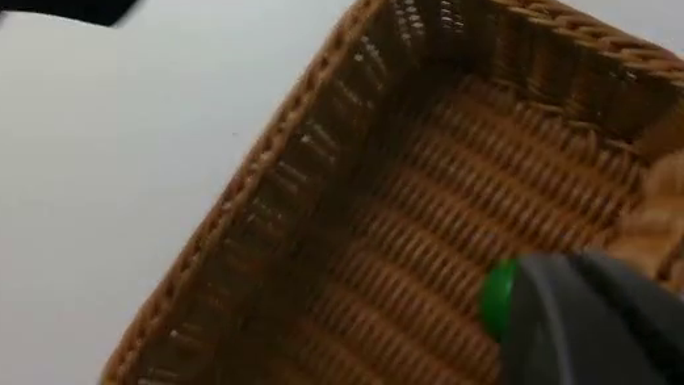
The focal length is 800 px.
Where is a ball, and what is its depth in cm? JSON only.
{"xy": [496, 296], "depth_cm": 38.6}
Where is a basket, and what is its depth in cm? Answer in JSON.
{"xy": [277, 189], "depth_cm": 42.7}
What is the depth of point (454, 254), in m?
0.42
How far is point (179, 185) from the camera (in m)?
0.48
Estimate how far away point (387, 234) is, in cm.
43.3
